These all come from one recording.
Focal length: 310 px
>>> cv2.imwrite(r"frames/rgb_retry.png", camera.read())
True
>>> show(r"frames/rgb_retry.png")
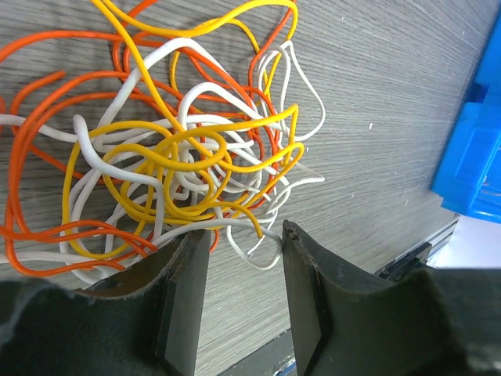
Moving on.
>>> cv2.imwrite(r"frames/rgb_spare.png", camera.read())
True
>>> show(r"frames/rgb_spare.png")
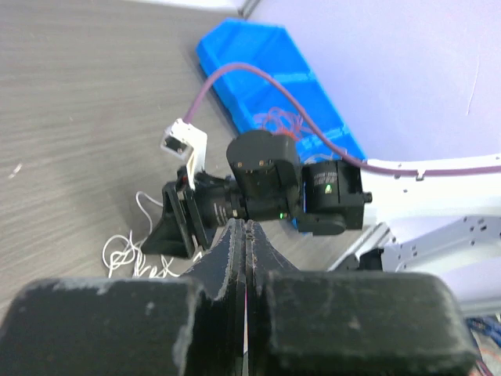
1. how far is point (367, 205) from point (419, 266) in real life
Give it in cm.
Around 21.1 centimetres.
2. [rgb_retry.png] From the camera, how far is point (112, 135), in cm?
10.3 centimetres.
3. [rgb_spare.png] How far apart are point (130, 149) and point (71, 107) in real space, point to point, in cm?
10.5 centimetres or so.
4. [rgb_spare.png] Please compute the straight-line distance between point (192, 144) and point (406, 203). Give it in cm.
Straight line: 24.0 centimetres.
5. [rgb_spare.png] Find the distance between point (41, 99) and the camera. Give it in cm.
Somewhere near 44.7 centimetres.
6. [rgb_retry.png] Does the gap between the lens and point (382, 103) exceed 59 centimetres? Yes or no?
No.
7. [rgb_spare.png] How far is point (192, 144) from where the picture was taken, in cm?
About 34.8 centimetres.
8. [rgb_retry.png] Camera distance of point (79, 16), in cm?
Maybe 9.3 centimetres.
